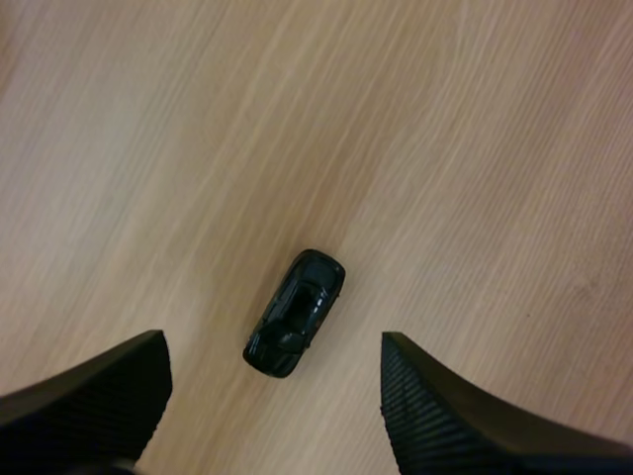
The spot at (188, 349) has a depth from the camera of 202 mm.
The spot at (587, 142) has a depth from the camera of 215 mm.
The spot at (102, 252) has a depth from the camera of 194 mm.
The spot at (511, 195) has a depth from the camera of 213 mm.
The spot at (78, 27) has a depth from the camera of 185 mm.
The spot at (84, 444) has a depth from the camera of 76 mm.
